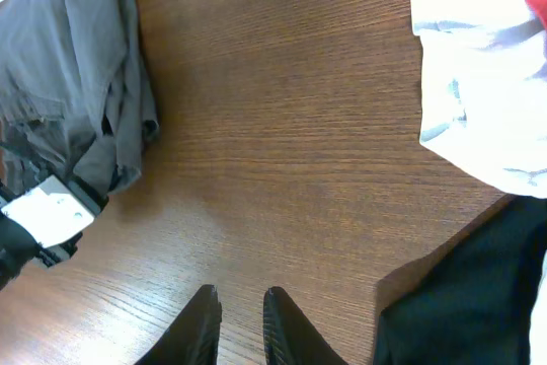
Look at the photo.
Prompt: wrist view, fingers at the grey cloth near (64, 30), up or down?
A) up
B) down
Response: A

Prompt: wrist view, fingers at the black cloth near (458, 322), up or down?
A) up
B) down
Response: B

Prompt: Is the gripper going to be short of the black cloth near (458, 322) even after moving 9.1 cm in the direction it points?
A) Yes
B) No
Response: B

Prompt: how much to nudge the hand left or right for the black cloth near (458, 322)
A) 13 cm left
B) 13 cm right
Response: B

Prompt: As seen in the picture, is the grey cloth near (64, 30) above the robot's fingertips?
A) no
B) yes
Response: B

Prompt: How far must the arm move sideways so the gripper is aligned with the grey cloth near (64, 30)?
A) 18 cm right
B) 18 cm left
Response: B

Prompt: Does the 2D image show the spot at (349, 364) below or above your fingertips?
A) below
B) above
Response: A

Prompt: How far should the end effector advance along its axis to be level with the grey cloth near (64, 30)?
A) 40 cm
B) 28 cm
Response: B

